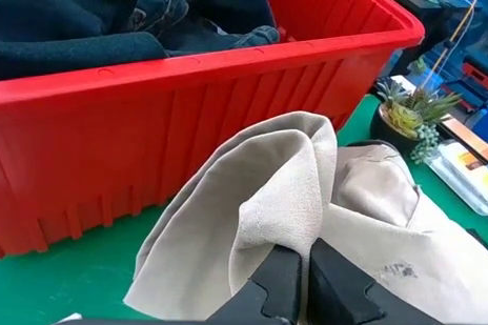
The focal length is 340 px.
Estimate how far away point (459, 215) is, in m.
0.579
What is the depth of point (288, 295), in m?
0.067
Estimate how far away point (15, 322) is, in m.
0.303
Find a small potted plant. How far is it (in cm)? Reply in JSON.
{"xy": [410, 112], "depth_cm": 59.4}
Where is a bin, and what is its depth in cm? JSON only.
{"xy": [58, 150], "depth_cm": 24.2}
